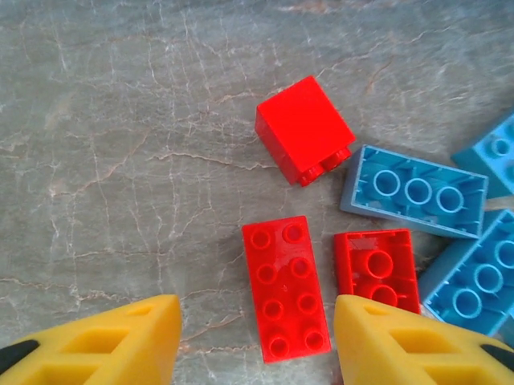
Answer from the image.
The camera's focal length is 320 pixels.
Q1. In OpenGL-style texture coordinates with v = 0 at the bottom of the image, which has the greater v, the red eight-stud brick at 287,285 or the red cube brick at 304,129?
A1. The red cube brick.

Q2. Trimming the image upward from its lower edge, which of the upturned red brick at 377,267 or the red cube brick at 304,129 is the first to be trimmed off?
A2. The upturned red brick.

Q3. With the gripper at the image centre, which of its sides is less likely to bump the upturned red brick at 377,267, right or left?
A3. Left.

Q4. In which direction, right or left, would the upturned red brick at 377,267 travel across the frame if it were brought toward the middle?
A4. Left.

